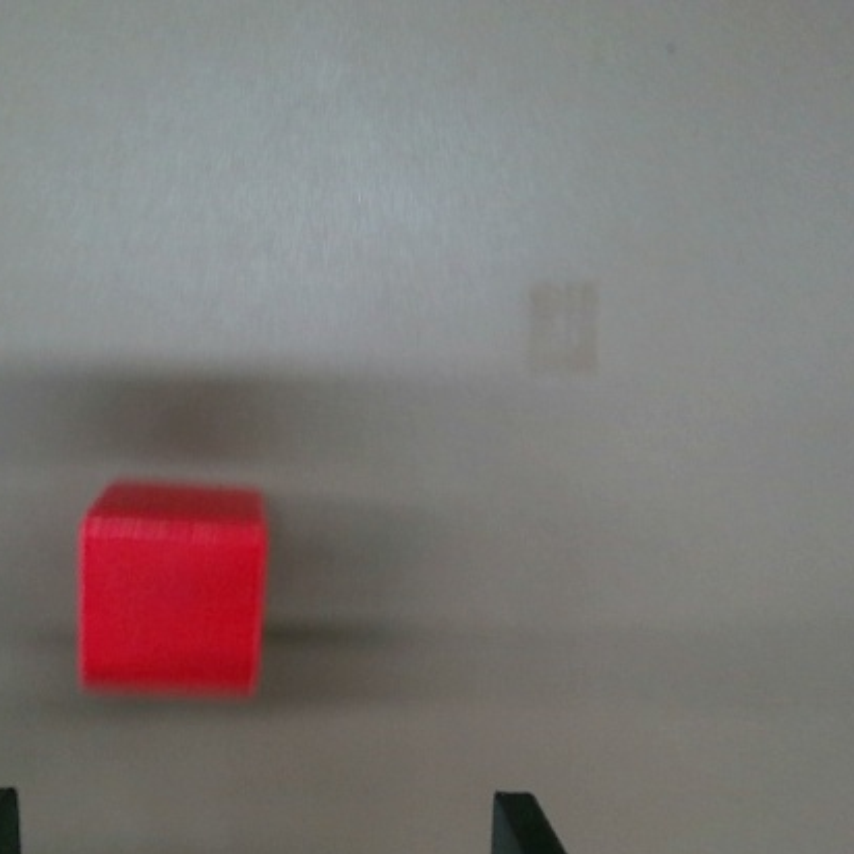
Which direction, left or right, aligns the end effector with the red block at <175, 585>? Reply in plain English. That's left.
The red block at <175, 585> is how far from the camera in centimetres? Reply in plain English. It's about 20.6 cm away.
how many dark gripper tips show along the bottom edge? Two
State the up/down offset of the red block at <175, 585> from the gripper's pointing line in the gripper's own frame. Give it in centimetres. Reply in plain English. About 3.8 cm up.
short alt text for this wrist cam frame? Block on a plain grey surface
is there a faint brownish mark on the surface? Yes, there's a faint brownish rectangular mark on it.
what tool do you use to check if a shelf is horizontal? A spirit level
